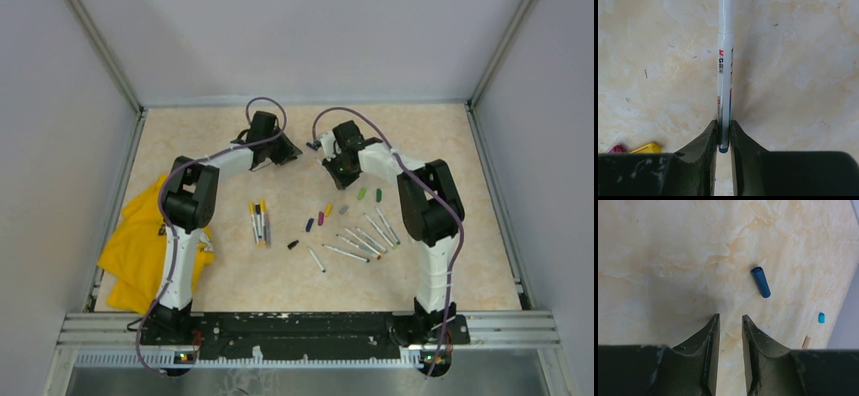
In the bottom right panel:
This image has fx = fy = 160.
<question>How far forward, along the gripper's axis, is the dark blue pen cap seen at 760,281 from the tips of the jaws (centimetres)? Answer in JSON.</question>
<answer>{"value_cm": 4.2}</answer>
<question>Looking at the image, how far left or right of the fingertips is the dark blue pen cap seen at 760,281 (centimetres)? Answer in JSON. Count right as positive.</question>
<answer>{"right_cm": 3.1}</answer>
